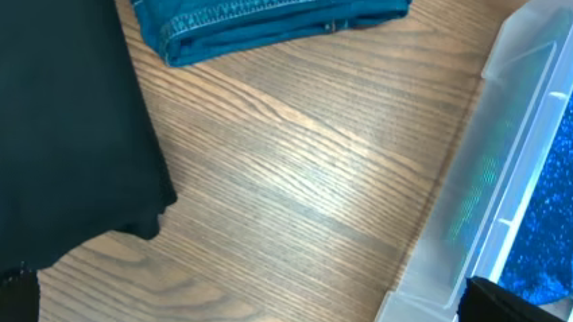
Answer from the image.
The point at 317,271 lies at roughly 36.4 centimetres from the camera.
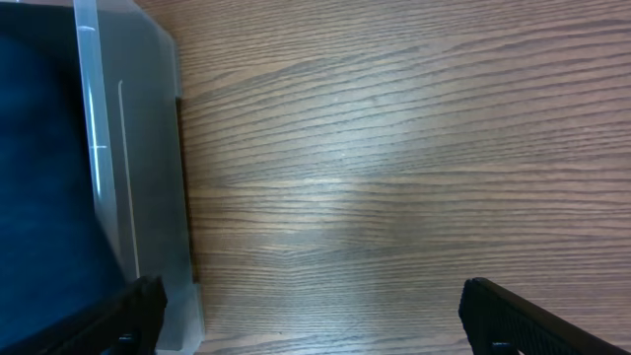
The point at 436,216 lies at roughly 31.0 centimetres from the camera.
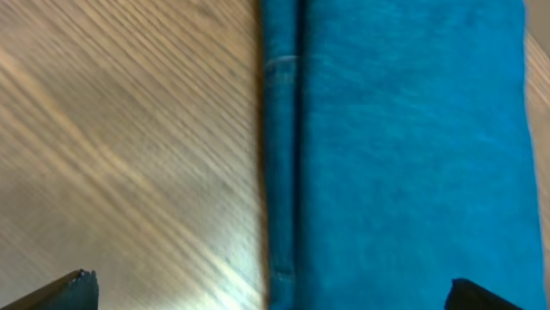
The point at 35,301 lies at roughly 7.2 centimetres from the camera.
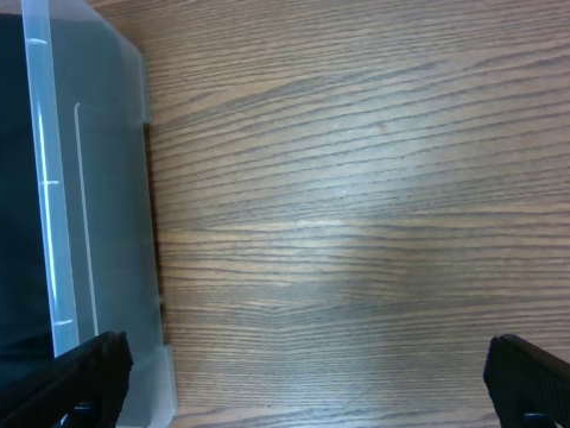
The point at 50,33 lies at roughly 22.8 centimetres from the camera.
